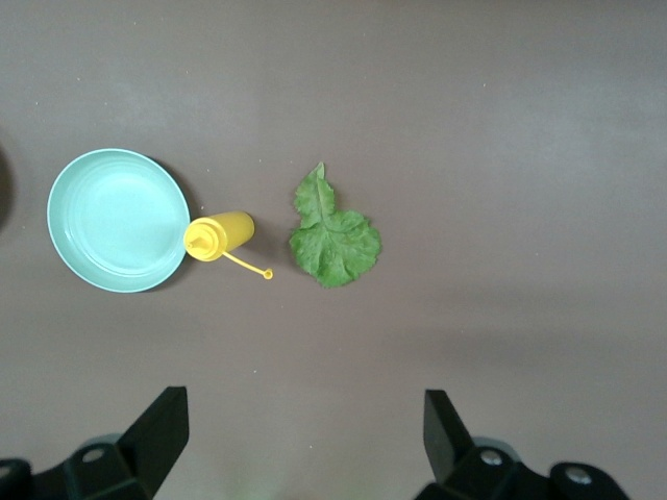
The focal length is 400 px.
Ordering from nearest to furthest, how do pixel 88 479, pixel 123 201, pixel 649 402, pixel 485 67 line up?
pixel 88 479 < pixel 485 67 < pixel 123 201 < pixel 649 402

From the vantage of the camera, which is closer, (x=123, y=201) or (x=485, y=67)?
(x=485, y=67)

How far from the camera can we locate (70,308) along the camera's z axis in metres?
0.601

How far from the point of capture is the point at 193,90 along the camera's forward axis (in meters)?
0.542

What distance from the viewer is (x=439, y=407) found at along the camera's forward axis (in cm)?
13.1

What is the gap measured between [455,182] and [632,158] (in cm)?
24.1

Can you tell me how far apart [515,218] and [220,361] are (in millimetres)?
479

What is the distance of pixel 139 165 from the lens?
0.548 m

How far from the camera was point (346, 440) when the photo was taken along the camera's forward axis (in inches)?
24.75

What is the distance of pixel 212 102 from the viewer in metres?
0.544

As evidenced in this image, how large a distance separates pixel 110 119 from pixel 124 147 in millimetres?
41

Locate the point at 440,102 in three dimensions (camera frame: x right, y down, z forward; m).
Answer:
(0.139, -0.200, 0.537)

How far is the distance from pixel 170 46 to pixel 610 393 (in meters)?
0.805

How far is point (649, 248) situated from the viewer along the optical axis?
565mm

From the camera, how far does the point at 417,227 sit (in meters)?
0.568

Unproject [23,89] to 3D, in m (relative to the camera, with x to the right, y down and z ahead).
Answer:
(-0.428, -0.223, 0.547)

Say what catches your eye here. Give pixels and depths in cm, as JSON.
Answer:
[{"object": "mint-green plate", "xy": [114, 219], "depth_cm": 57.0}, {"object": "yellow mustard bottle", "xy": [217, 235], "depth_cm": 42.6}, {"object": "green lettuce leaf", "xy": [335, 233], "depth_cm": 56.1}]

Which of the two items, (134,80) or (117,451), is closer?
(117,451)
